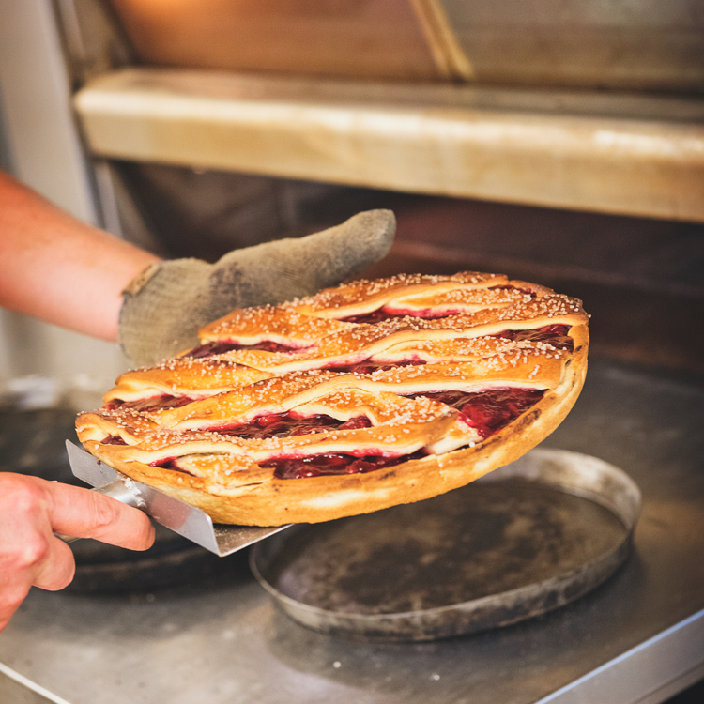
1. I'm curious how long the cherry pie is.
about 27.0 centimeters
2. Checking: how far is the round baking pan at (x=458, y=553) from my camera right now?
about 82.3 centimeters
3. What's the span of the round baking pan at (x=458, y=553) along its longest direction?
about 24.3 centimeters
